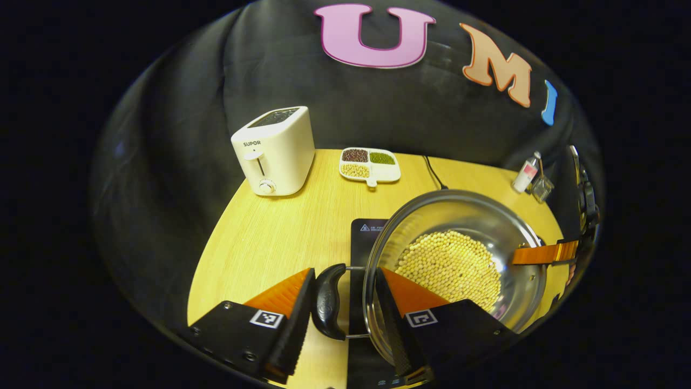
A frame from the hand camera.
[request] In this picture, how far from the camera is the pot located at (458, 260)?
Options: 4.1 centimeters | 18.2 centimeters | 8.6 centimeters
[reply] 18.2 centimeters
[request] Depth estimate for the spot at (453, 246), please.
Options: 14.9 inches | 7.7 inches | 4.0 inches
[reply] 7.7 inches
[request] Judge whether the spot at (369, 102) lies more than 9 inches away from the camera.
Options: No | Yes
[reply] Yes
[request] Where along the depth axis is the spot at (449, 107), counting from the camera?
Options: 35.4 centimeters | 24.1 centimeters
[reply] 35.4 centimeters
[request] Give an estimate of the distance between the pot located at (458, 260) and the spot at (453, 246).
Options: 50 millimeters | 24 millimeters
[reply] 24 millimeters
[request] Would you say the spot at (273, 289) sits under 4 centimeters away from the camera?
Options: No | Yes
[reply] No
